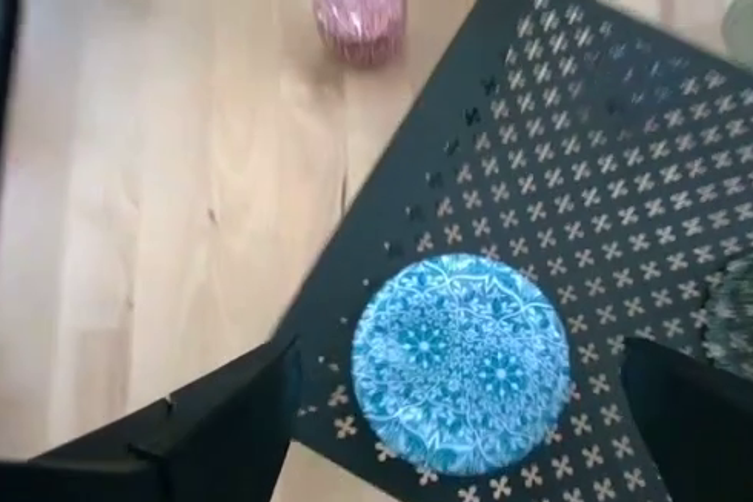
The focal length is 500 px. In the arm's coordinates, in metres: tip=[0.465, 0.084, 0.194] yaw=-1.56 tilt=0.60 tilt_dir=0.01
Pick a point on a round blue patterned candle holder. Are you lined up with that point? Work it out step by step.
Round blue patterned candle holder: pixel (460, 343)
Spot straight below the gripper: (461, 370)
Gap right in the image ≈ -0.001 m
Gap up in the image ≈ 0.007 m
Image right, in the arm's axes = (cos(yaw), sin(yaw)) = (cos(-1.56), sin(-1.56)) = (0.011, -1.000)
Image up, in the arm's axes = (-sin(yaw), cos(yaw)) = (1.000, 0.011)
Move = gap right × image right + gap up × image up = -0.001 × (0.011, -1.000) + 0.007 × (1.000, 0.011) = (0.007, 0.001) m
Target = tip + move = (0.465, 0.084) + (0.007, 0.001) = (0.472, 0.085) m
Length of the move = √(0.007² + 0.001²) = 0.007 m
Lined up (within 0.02 m)? 0.007 < 0.02, so yes
